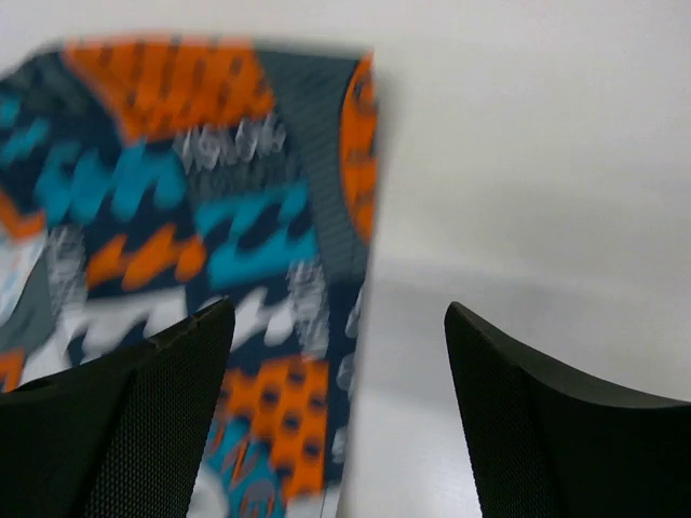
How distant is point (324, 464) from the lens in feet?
0.834

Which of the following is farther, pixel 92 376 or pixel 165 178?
pixel 165 178

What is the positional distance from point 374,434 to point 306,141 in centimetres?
17.9

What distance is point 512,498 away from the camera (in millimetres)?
86

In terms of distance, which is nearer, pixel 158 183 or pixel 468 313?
pixel 468 313

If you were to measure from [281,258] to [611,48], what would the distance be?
228mm

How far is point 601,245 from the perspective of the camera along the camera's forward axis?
0.805 ft

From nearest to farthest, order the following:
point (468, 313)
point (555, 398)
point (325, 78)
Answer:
point (555, 398), point (468, 313), point (325, 78)

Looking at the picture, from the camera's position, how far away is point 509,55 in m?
0.246

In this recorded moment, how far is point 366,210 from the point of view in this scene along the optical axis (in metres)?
0.249

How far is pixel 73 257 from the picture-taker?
250 millimetres

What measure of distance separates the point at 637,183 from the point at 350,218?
168 millimetres

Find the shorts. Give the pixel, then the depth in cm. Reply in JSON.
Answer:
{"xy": [194, 205], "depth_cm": 25.2}

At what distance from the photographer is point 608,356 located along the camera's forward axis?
247 mm

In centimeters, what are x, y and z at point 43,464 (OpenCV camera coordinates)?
(-4.5, 3.0, 6.0)

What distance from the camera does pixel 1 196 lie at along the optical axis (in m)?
0.248

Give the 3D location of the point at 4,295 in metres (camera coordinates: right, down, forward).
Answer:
(-0.209, 0.023, 0.250)

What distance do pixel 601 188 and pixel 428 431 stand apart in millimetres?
176
